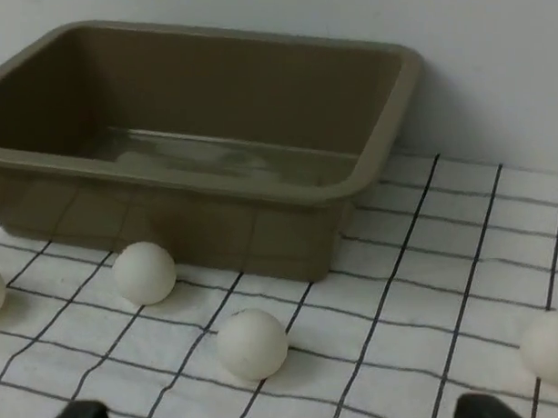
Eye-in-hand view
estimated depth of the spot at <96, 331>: 506 millimeters
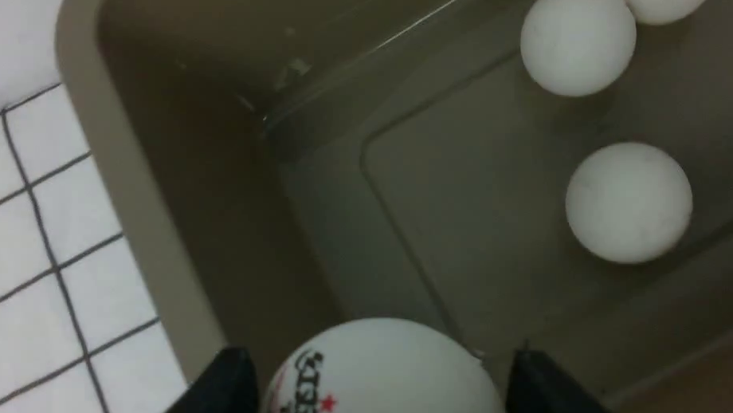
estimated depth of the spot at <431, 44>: 296 millimeters
